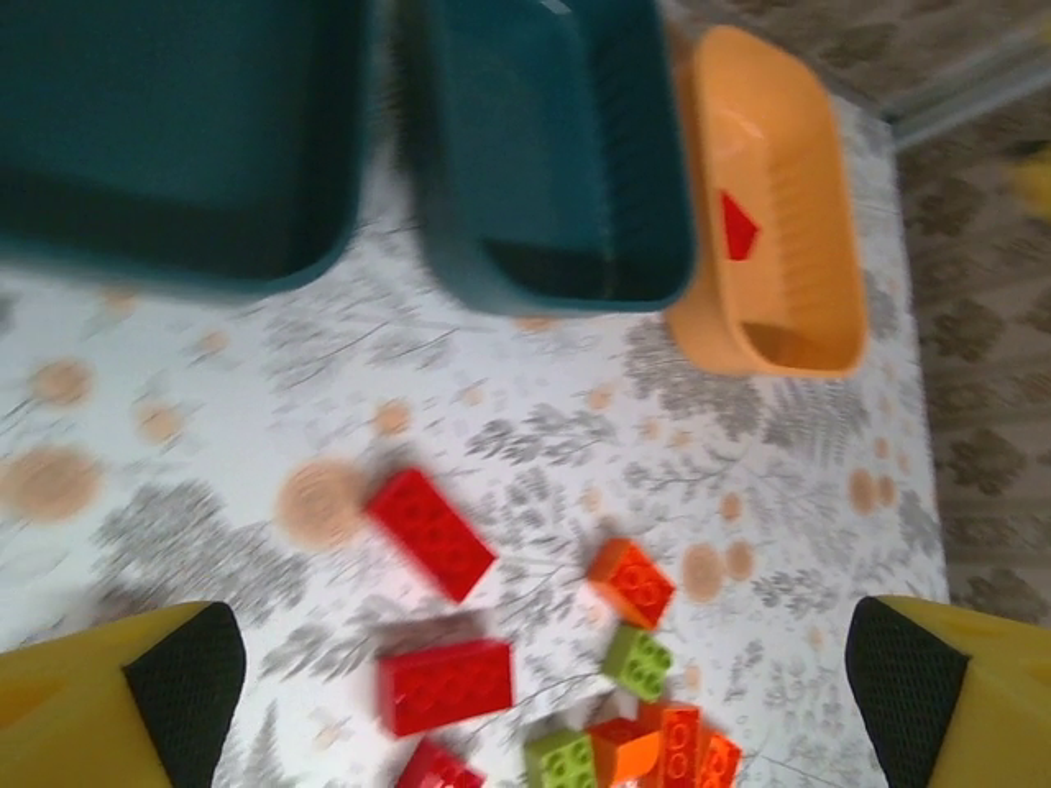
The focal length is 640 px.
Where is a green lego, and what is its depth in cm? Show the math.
Position in the image: (636, 664)
Endpoints: (610, 648), (664, 675)
Apparent span = √((664 − 610)² + (675 − 648)²) = 60 px
Actual span ≈ 3.6 cm
Distance from the camera = focal length × actual span ÷ apparent span = 640 × 3.6 ÷ 60 = 38.4 cm
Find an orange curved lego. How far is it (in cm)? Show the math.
Position in the image: (626, 747)
Endpoints: (595, 756), (659, 741)
Apparent span = √((659 − 595)² + (756 − 741)²) = 66 px
Actual span ≈ 3.7 cm
Distance from the camera = focal length × actual span ÷ apparent span = 640 × 3.7 ÷ 66 = 35.9 cm
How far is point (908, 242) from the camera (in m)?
0.738
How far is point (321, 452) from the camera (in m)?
0.304
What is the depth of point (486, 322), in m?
0.367
